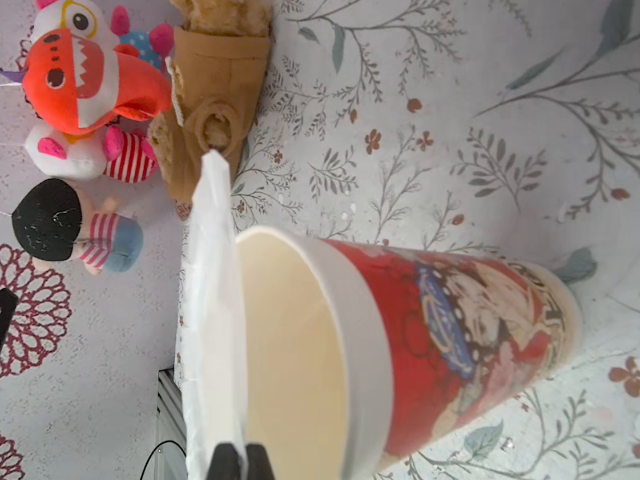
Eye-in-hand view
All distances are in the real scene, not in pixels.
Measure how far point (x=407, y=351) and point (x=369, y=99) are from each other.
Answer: 9.7 inches
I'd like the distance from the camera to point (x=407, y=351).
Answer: 4.5 inches
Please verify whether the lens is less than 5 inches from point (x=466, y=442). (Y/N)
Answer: N
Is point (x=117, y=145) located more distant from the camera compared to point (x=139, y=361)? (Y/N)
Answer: N
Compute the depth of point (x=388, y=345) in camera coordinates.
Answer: 4.3 inches
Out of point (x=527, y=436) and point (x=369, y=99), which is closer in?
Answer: Point (x=527, y=436)
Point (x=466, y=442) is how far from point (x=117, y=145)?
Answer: 20.4 inches
